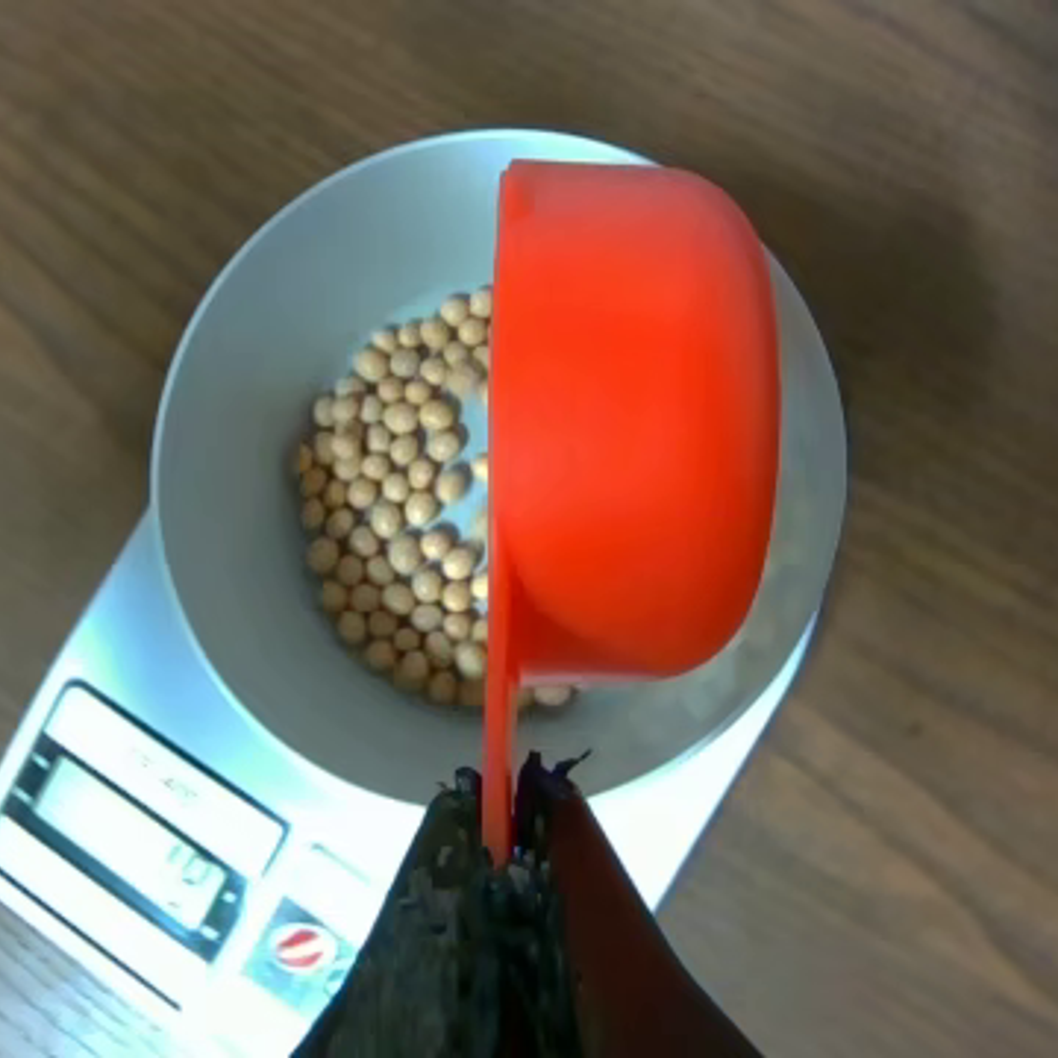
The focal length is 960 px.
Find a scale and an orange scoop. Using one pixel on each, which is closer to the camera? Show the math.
Scale: pixel (171, 841), depth ≈ 23.1 cm
Orange scoop: pixel (636, 398), depth ≈ 8.9 cm
Comparison: 8.9 < 23.1
Closer: orange scoop
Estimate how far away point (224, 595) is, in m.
0.177
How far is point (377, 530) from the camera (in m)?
0.201
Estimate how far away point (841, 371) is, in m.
0.239
